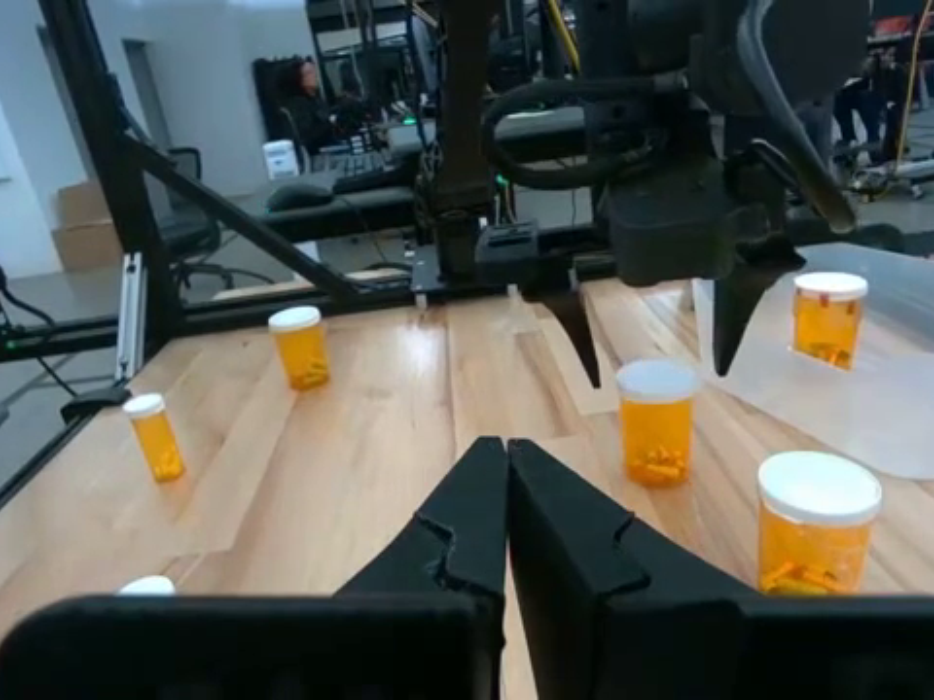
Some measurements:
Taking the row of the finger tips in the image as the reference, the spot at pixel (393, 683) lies below it.
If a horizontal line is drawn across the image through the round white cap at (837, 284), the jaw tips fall below it.
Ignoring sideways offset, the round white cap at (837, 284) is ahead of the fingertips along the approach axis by 0.33 m.
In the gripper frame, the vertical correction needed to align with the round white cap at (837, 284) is 0.05 m down.
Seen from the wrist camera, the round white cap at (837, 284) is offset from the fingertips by 0.26 m right.
